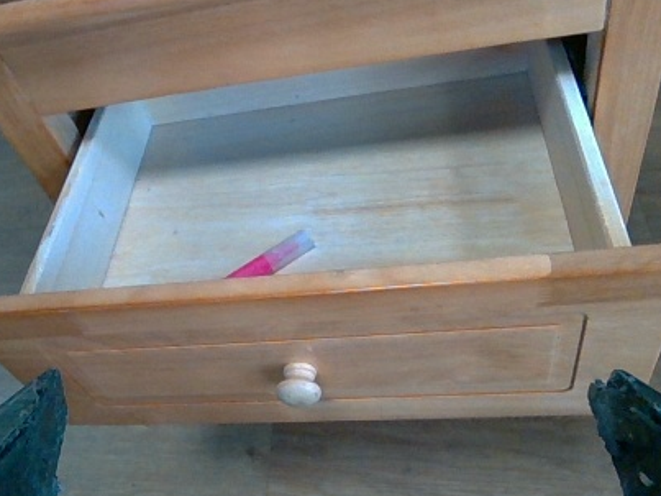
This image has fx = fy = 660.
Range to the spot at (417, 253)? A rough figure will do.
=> 45 cm
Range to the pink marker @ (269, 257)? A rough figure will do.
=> 46 cm
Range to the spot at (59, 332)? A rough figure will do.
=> 34 cm
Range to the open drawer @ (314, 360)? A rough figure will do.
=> 35 cm
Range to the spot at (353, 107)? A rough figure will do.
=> 55 cm
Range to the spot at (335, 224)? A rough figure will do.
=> 48 cm
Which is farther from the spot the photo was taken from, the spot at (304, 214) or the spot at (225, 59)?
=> The spot at (304, 214)
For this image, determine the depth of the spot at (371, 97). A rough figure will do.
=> 56 cm
